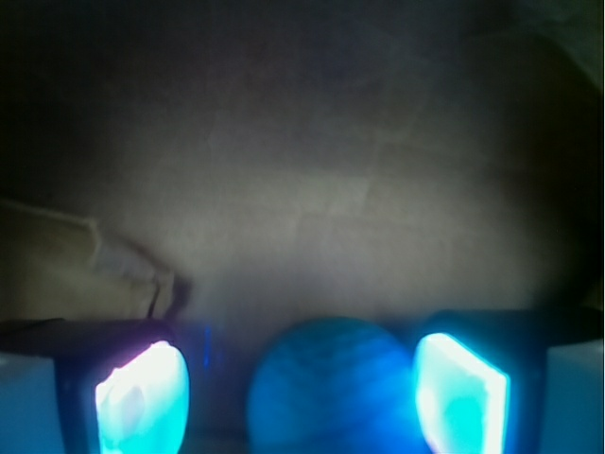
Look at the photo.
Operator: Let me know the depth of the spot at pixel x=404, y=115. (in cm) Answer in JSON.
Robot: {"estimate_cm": 8.8}
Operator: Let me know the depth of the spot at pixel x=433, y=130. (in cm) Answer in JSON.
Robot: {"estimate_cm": 9.0}
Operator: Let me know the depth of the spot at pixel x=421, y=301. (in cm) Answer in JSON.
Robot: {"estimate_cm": 8.9}
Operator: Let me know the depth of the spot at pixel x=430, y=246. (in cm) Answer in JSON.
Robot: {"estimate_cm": 9.1}
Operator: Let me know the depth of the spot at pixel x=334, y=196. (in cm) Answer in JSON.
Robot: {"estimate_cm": 9.0}
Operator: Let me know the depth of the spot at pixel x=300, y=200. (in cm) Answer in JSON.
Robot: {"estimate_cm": 9.0}
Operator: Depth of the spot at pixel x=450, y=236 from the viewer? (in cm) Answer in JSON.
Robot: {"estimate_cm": 9.1}
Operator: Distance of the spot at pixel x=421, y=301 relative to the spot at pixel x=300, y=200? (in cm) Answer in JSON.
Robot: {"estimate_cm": 4.6}
